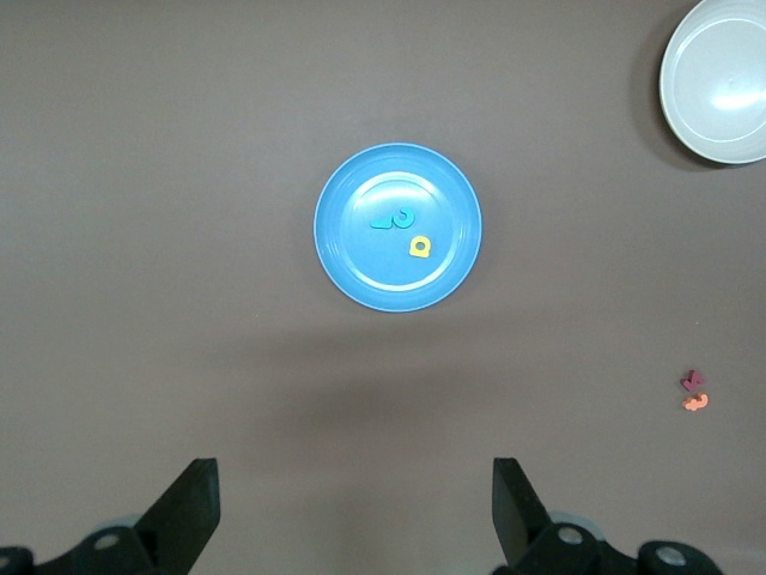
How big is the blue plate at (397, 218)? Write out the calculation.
Actual size ≈ 19.9 cm
Edge pixels: (338, 287), (457, 167)
Apparent size = √((457 - 338)² + (287 - 167)²) = 169 px
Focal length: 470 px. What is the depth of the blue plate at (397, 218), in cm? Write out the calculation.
Depth = focal length × actual size / apparent size = 470 × 19.9 / 169 = 55.3 cm
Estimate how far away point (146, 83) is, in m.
0.532
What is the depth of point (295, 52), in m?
0.532
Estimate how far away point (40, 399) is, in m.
0.584
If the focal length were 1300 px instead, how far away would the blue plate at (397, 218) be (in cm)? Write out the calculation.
Depth = focal length × actual size / apparent size = 1300 × 19.9 / 169 = 153.1 cm
